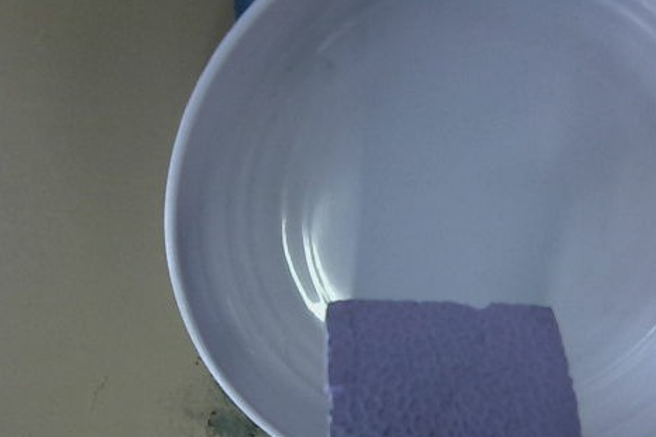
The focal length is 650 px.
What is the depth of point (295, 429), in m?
0.233
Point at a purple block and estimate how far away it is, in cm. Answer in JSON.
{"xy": [453, 395], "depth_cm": 14.8}
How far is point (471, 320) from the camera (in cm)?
16.5
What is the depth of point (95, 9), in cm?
18.7
